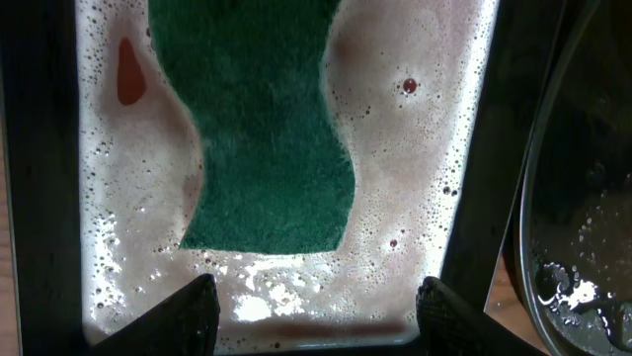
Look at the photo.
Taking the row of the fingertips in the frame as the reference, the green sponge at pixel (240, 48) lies above it.
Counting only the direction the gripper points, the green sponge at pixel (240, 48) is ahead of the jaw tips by 0.067 meters.
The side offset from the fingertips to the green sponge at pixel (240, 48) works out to 0.030 meters to the left.
